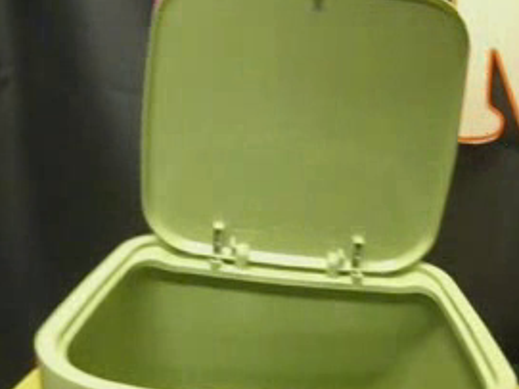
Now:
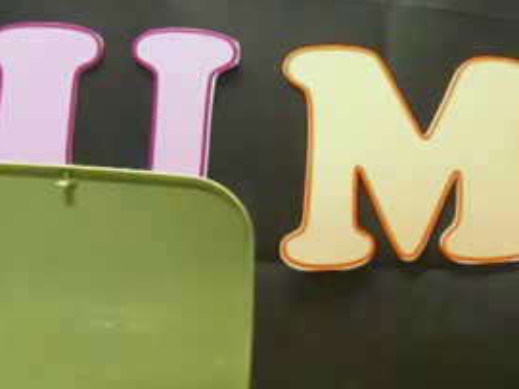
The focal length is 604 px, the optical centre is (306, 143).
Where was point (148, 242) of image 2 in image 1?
[381, 55]
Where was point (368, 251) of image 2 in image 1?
[497, 129]
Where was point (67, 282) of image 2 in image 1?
[304, 81]
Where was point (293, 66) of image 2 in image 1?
out of view
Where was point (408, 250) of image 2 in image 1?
out of view
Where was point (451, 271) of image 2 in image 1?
out of view
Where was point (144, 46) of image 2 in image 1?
out of view
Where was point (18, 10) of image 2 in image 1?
out of view
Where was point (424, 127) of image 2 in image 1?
out of view
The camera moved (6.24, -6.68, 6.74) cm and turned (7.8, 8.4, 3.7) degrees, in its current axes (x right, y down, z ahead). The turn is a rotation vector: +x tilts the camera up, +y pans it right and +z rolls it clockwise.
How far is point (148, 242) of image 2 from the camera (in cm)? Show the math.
In image 1: (381, 55)
Lens distortion: too large to triangulate
Estimated depth ≈ 27.1 cm
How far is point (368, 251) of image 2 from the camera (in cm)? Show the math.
In image 1: (497, 129)
Lens distortion: too large to triangulate
Estimated depth ≈ 68.8 cm
